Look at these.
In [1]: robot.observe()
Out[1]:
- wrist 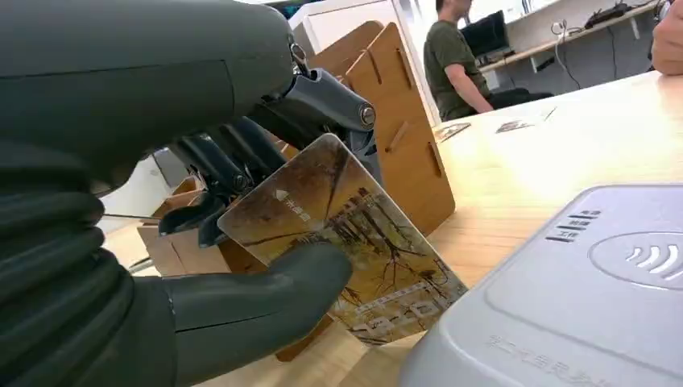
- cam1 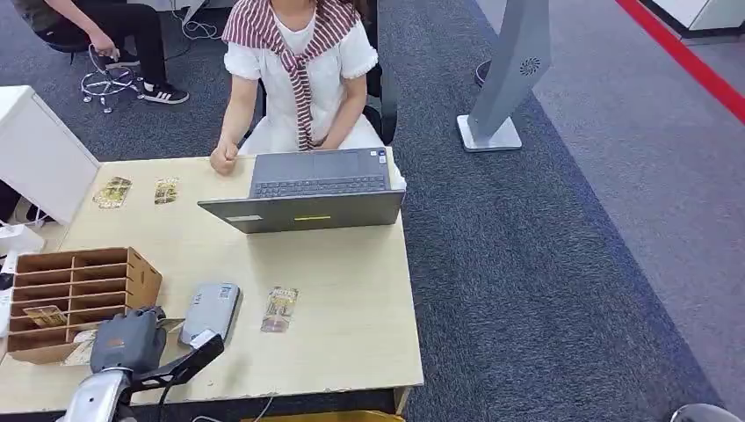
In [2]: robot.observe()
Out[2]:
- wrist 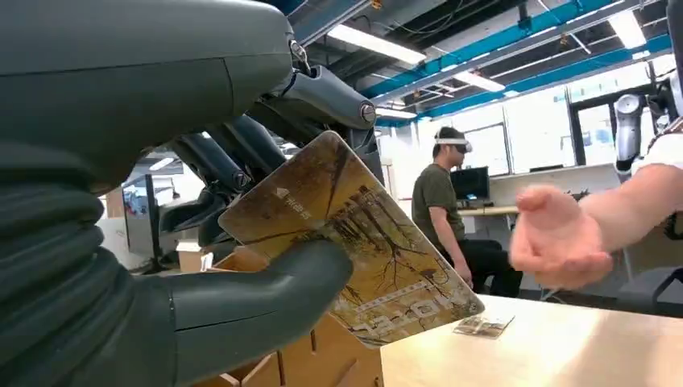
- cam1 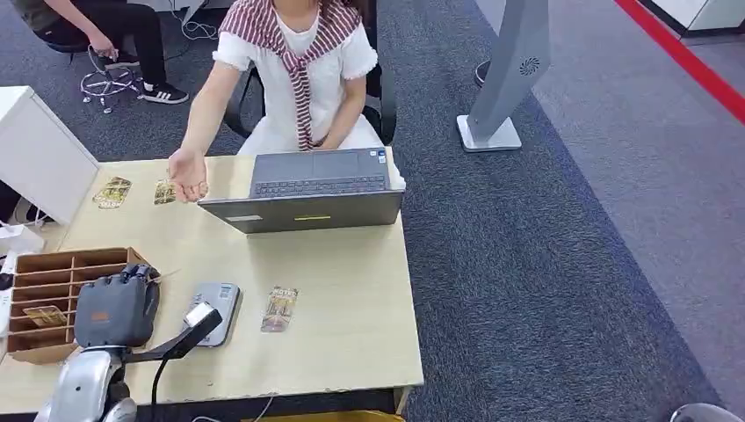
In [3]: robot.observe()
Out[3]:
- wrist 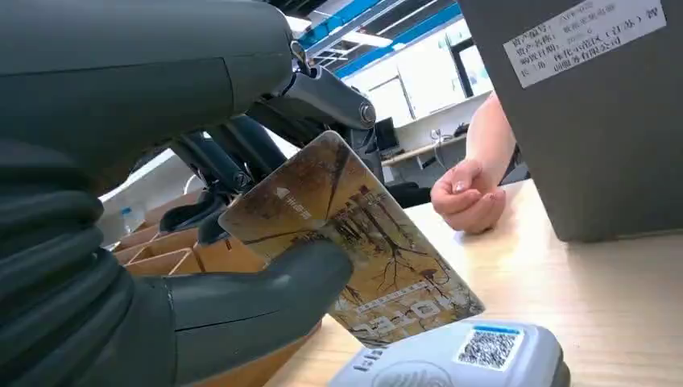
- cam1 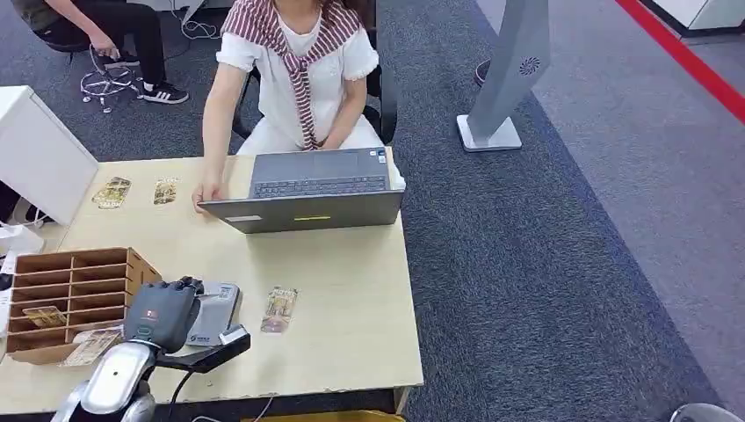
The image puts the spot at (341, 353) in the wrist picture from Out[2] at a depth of 217 mm.
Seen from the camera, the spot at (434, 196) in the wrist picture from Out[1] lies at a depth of 242 mm.
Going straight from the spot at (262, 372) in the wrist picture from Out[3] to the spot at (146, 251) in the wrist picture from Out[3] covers 139 mm.
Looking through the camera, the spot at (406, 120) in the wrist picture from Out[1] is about 226 mm away.
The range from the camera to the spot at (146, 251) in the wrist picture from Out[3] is 284 mm.
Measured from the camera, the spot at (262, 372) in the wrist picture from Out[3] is 231 mm away.
